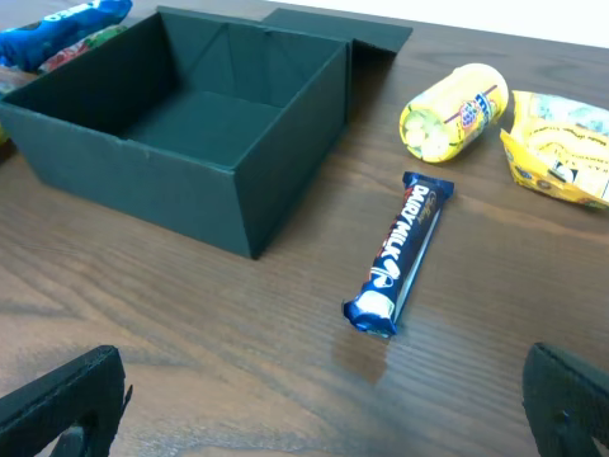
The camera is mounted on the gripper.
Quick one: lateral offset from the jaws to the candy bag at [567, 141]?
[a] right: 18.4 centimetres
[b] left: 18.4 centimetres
a
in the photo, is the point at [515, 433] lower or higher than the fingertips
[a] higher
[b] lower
b
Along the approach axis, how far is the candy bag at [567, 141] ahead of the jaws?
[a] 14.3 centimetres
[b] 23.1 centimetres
b
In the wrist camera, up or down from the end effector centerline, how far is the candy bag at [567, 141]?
Up: 0.3 centimetres.
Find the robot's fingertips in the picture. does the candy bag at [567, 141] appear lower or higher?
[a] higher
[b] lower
a
